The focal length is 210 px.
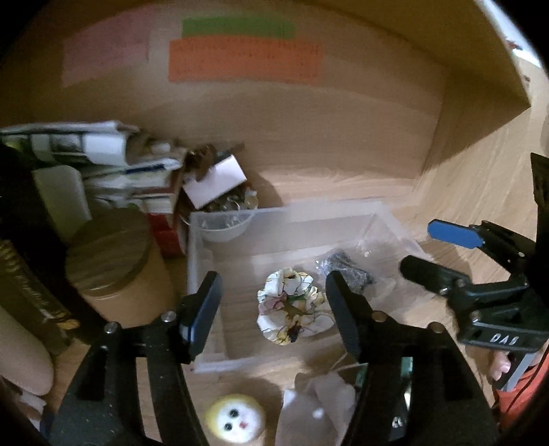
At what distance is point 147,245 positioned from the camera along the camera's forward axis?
0.428 ft

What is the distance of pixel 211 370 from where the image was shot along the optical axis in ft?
0.343

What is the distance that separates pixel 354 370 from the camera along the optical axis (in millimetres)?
164

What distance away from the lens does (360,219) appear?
0.289m

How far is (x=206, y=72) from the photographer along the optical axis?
8.18 inches

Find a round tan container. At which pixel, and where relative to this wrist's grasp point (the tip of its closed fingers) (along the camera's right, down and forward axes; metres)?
(113, 264), offset (-0.110, -0.005, -0.018)

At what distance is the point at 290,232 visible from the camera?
0.269m

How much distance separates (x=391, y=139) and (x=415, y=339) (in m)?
0.391

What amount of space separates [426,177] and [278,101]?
39.0cm

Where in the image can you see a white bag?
(319,401)

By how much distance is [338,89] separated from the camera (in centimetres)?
26.1

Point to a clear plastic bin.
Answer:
(202, 240)

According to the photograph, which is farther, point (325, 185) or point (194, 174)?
point (325, 185)

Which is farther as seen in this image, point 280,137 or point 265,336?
point 280,137

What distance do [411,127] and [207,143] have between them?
1.264 feet

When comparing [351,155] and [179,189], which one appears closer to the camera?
[179,189]

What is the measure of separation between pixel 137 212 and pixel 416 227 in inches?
18.23

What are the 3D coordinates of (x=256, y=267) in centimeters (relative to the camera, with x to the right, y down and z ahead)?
(-2.2, 5.9, 26.4)

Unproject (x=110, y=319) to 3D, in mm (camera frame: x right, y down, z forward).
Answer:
(-139, 83, 124)

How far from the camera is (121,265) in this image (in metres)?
0.113
